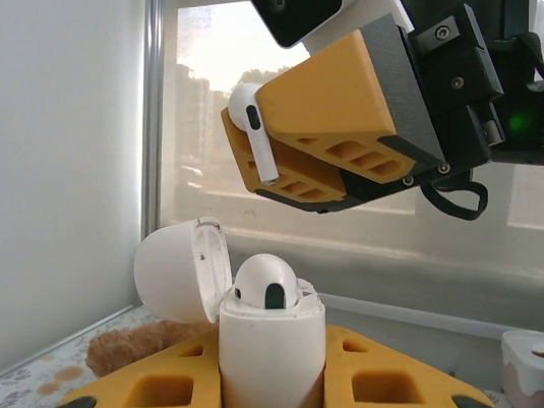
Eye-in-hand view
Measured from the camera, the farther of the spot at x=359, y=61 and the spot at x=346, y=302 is the spot at x=346, y=302.
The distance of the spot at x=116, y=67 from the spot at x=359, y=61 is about 79.4 centimetres.
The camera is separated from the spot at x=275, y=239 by 86.9 centimetres.
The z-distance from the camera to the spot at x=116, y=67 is 79.8 centimetres.
